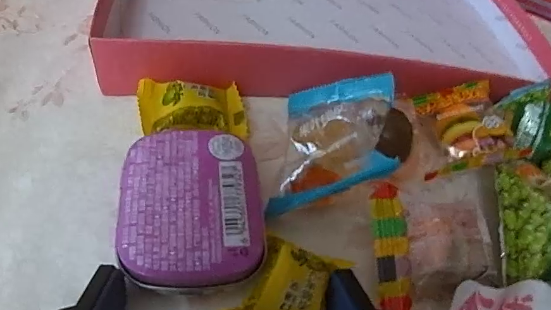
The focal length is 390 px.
For a narrow frame that holds only half the photo, left or right, which half should go in so the purple tin at (x=191, y=208) is excluded?
A. left
B. right
B
Suppose a robot drags the purple tin at (x=191, y=208) a little to the left. Relative to the image, is that toward the centre or away from the centre?
A. toward the centre
B. away from the centre
B
